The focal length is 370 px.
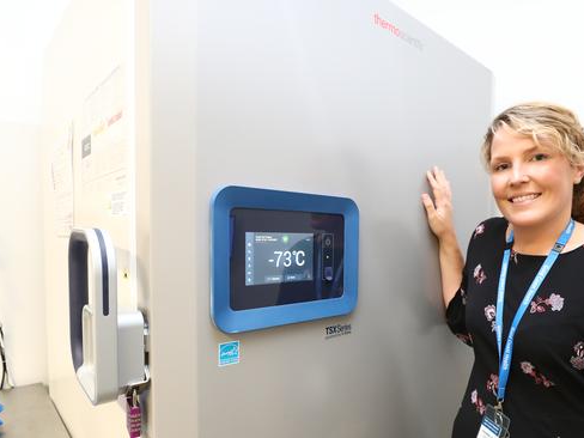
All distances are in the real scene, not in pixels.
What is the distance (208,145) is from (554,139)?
675mm

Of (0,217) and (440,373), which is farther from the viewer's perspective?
(0,217)

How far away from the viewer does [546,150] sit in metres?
0.74

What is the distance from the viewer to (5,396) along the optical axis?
1.22 meters

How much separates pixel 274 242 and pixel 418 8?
1491 mm

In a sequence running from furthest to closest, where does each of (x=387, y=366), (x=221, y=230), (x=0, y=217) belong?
(x=0, y=217)
(x=387, y=366)
(x=221, y=230)

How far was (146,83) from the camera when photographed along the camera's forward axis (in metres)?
0.53

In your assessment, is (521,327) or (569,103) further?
(569,103)

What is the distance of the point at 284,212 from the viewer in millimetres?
661

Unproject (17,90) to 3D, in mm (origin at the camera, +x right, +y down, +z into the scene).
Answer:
(-896, -421, 1265)

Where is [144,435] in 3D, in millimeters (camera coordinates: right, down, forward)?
(-224, 329, 579)

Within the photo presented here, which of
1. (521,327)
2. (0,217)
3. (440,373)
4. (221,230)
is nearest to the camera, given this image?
(221,230)

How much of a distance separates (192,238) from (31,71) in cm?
115

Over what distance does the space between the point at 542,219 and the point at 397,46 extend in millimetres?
497

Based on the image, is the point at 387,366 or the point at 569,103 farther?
the point at 569,103

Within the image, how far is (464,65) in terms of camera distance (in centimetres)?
106

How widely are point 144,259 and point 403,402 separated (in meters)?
0.73

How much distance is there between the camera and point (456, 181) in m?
1.06

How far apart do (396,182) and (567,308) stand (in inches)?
16.6

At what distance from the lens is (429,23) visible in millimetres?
1571

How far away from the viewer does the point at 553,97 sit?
47.0 inches

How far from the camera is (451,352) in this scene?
107 cm

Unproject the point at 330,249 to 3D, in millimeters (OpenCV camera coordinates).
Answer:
(78, 60, 732)
